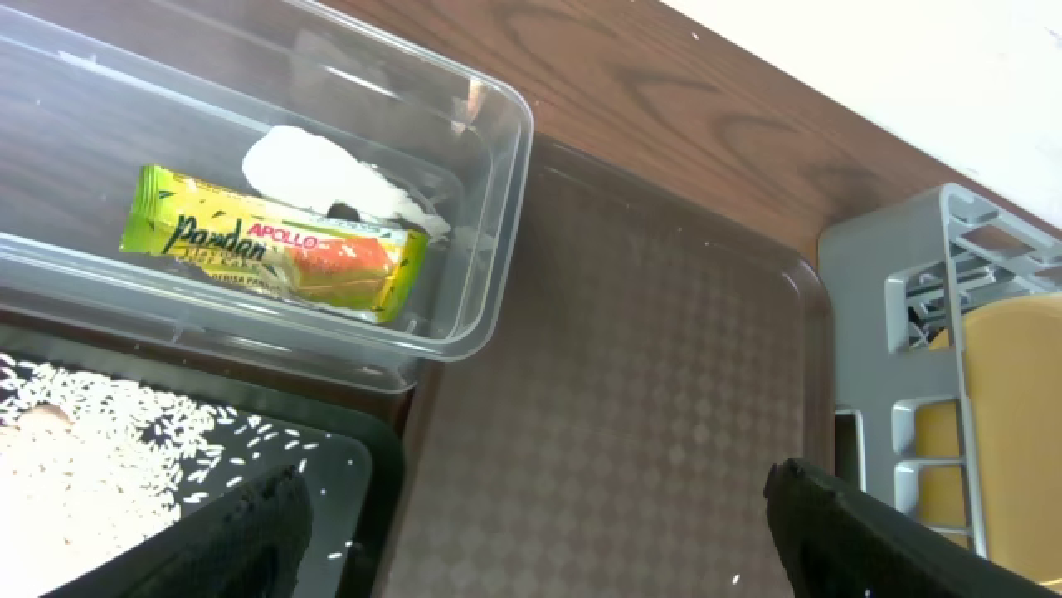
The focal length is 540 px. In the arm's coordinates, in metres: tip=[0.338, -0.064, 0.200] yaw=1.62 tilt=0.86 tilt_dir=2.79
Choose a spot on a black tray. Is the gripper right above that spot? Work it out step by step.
Black tray: pixel (359, 482)
Going straight down, the gripper lands at: (369, 479)
Gap right in the picture: about -0.005 m
Gap up in the picture: about -0.001 m
Picture right, in the arm's axes = (cos(yaw), sin(yaw)) = (cos(1.62), sin(1.62)) = (-0.049, 0.999)
Picture up, in the arm's axes = (-sin(yaw), cos(yaw)) = (-0.999, -0.049)
Move = gap right * picture right + gap up * picture up = -0.005 * (-0.049, 0.999) + (-0.001) * (-0.999, -0.049) = (0.001, -0.005) m
Goal = tip + move = (0.338, -0.064) + (0.001, -0.005) = (0.339, -0.069) m
Length of the move = sqrt(0.001^2 + (-0.005)^2) = 0.005 m
Lined up (within 0.02 m)? 0.005 < 0.02, so yes
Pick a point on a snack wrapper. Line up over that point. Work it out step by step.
Snack wrapper: pixel (272, 246)
Going straight down, the gripper lands at: (369, 479)
Gap right in the picture: about -0.061 m
Gap up in the picture: about 0.110 m
Picture right, in the arm's axes = (cos(yaw), sin(yaw)) = (cos(1.62), sin(1.62)) = (-0.049, 0.999)
Picture up, in the arm's axes = (-sin(yaw), cos(yaw)) = (-0.999, -0.049)
Move = gap right * picture right + gap up * picture up = -0.061 * (-0.049, 0.999) + 0.110 * (-0.999, -0.049) = (-0.107, -0.066) m
Goal = tip + move = (0.338, -0.064) + (-0.107, -0.066) = (0.231, -0.130) m
Length of the move = sqrt((-0.107)^2 + (-0.066)^2) = 0.126 m
Lined up before moving (within 0.02 m)? 0.126 >= 0.02, so no
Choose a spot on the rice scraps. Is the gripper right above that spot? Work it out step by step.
Rice scraps: pixel (100, 457)
Going straight down, the gripper lands at: (369, 479)
Gap right in the picture: about -0.115 m
Gap up in the picture: about 0.009 m
Picture right, in the arm's axes = (cos(yaw), sin(yaw)) = (cos(1.62), sin(1.62)) = (-0.049, 0.999)
Picture up, in the arm's axes = (-sin(yaw), cos(yaw)) = (-0.999, -0.049)
Move = gap right * picture right + gap up * picture up = -0.115 * (-0.049, 0.999) + 0.009 * (-0.999, -0.049) = (-0.003, -0.115) m
Goal = tip + move = (0.338, -0.064) + (-0.003, -0.115) = (0.335, -0.179) m
Length of the move = sqrt((-0.003)^2 + (-0.115)^2) = 0.115 m
Lined up (within 0.02 m)? 0.115 >= 0.02, so no
